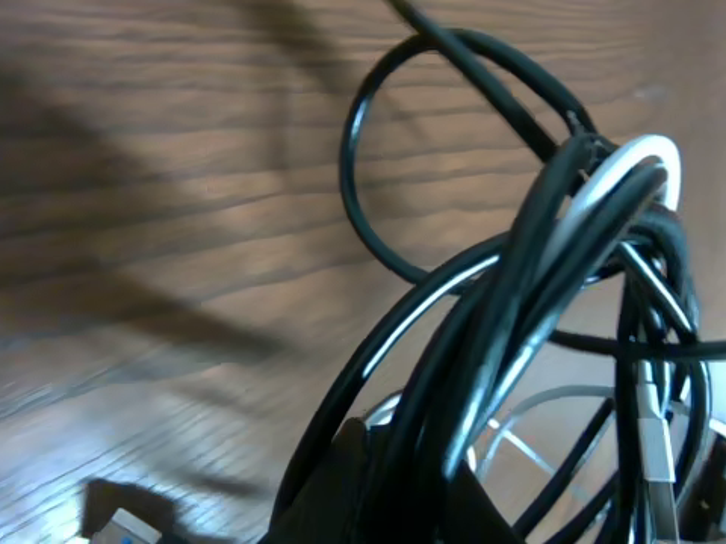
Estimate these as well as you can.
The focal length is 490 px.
depth to the surface at [717, 302] (millimeters): 590
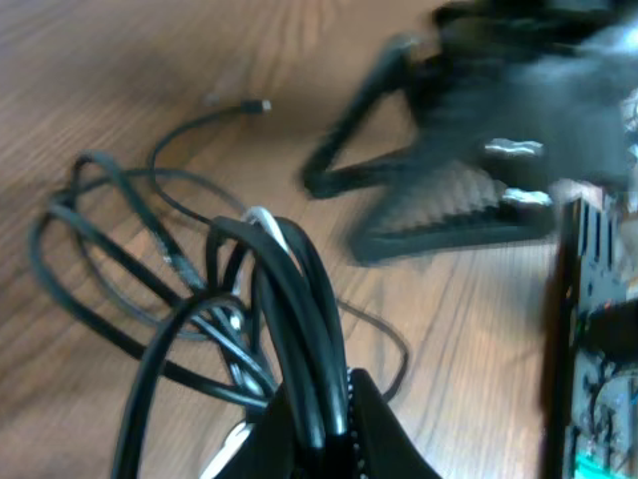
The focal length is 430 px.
depth to the surface at [309, 186] (millimeters): 201
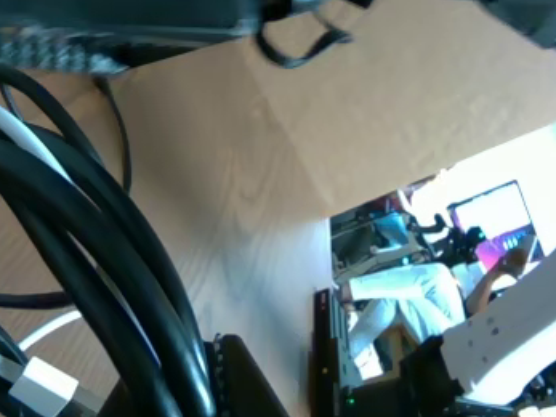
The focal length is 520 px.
depth to the surface at [524, 170] (millimeters): 3051
